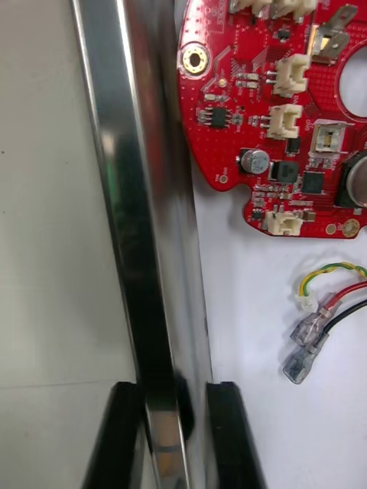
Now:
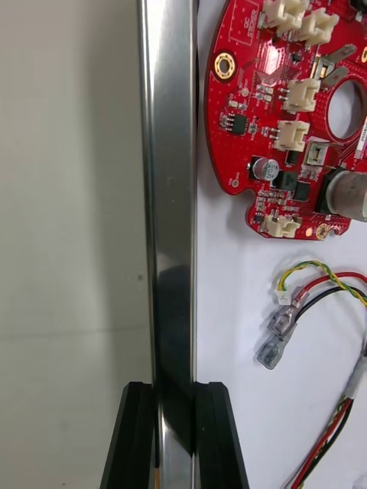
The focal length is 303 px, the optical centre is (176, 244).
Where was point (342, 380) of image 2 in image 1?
out of view
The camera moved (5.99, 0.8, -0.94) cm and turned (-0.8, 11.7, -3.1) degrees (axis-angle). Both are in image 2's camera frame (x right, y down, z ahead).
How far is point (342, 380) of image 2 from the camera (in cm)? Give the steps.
Same point in image 1: out of view, so can't triangulate
Estimated depth ~ 20.4 cm
